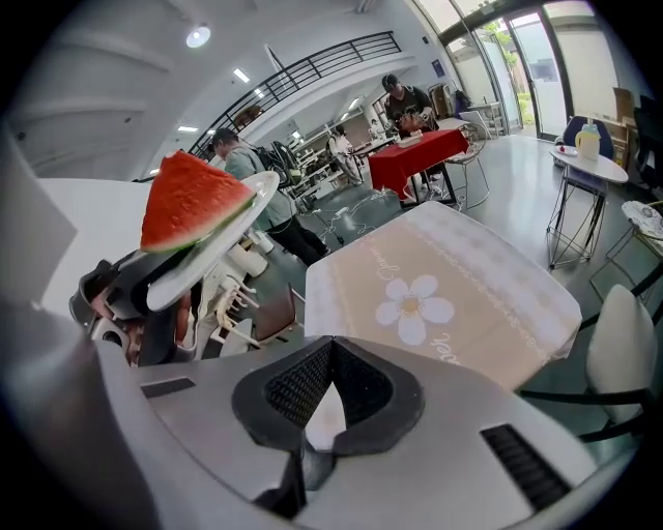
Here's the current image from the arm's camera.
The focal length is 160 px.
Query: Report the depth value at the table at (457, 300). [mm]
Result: 285 millimeters
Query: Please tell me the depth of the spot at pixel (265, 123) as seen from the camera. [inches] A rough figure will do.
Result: 125 inches
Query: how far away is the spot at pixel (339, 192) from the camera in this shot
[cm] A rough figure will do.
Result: 399 centimeters
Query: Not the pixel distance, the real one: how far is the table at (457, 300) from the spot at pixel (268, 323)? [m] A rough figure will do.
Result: 1.00 meters
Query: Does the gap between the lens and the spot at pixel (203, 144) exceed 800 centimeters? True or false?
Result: false
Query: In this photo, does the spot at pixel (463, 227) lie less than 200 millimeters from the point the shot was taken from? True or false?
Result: false
